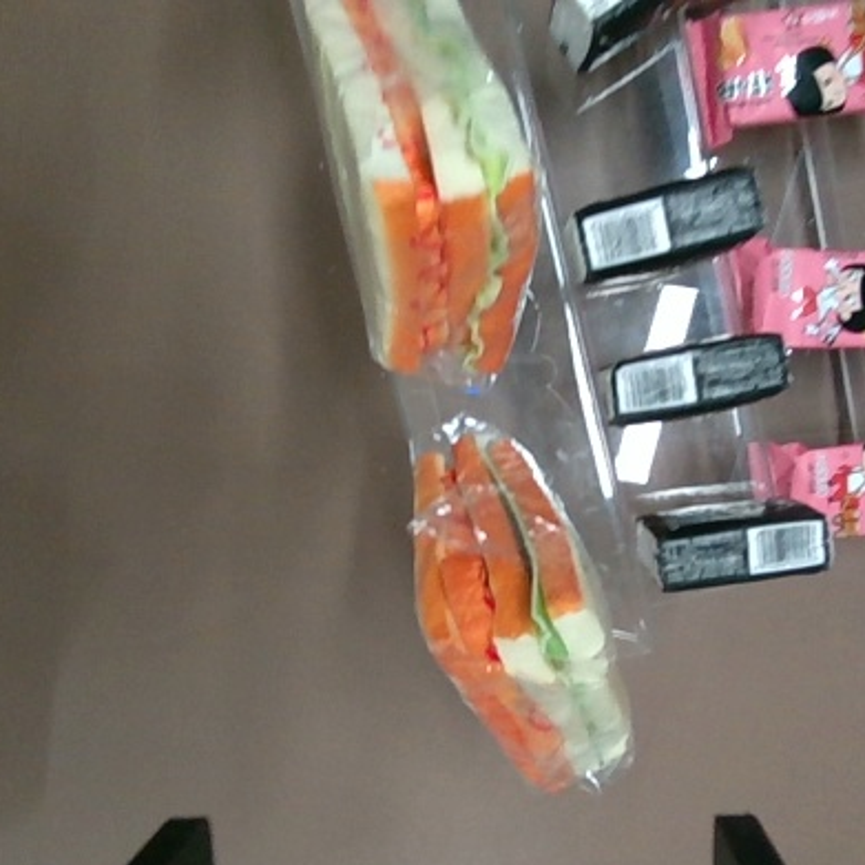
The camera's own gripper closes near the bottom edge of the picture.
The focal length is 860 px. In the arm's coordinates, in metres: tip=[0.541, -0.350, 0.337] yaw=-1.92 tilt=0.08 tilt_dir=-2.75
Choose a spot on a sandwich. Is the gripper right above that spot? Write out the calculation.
Sandwich: at (516, 616)
Spot straight below the gripper: (475, 647)
Error right in the image ≈ 0.012 m
Error up in the image ≈ 0.011 m
Image right, in the arm's axes = (cos(yaw), sin(yaw)) = (cos(-1.92), sin(-1.92)) = (-0.342, -0.940)
Image up, in the arm's axes = (-sin(yaw), cos(yaw)) = (0.940, -0.342)
Move = error right × image right + error up × image up = 0.012 × (-0.342, -0.940) + 0.011 × (0.940, -0.342) = (0.006, -0.015) m
New position = tip + move = (0.541, -0.350) + (0.006, -0.015) = (0.547, -0.365) m
Distance to move = √(0.006² + (-0.015)²) = 0.016 m
Lined up (within 0.02 m)? 0.016 < 0.02, so yes
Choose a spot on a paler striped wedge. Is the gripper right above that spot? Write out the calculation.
Paler striped wedge: at (430, 200)
Spot straight below the gripper: (475, 647)
Error right in the image ≈ -0.008 m
Error up in the image ≈ 0.126 m
Image right, in the arm's axes = (cos(yaw), sin(yaw)) = (cos(-1.92), sin(-1.92)) = (-0.342, -0.940)
Image up, in the arm's axes = (-sin(yaw), cos(yaw)) = (0.940, -0.342)
Move = error right × image right + error up × image up = -0.008 × (-0.342, -0.940) + 0.126 × (0.940, -0.342) = (0.121, -0.036) m
New position = tip + move = (0.541, -0.350) + (0.121, -0.036) = (0.662, -0.386) m
Distance to move = √(0.121² + (-0.036)²) = 0.126 m
Lined up (within 0.02 m)? 0.126 ≥ 0.02, so no
